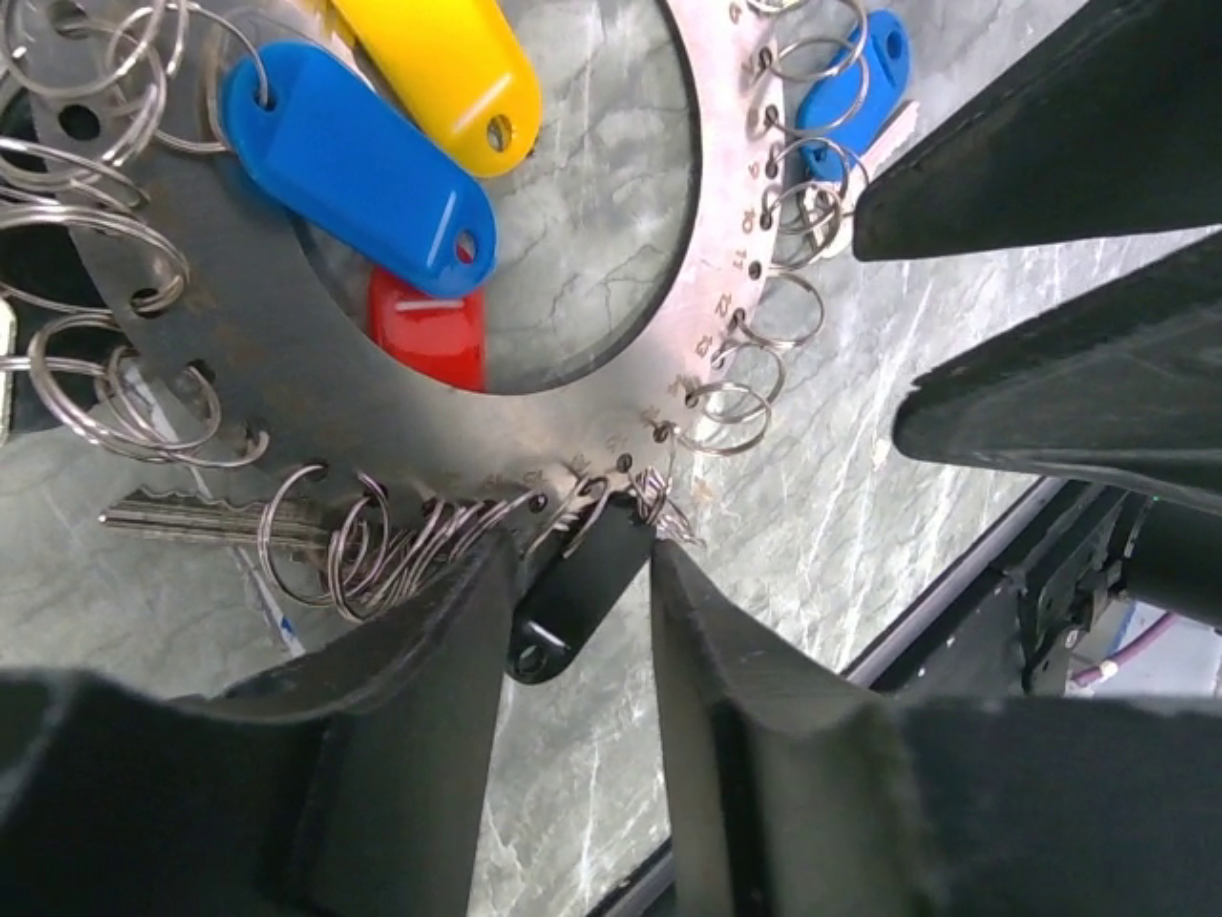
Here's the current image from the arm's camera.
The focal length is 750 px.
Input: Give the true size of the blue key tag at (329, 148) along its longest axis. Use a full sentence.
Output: The maximum extent of the blue key tag at (329, 148) is roughly 48 millimeters.
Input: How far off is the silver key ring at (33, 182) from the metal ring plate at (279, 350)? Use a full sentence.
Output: The straight-line distance between the metal ring plate at (279, 350) and the silver key ring at (33, 182) is 36 millimeters.
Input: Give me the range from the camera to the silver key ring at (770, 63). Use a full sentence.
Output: Looking through the camera, the silver key ring at (770, 63) is about 168 millimeters away.
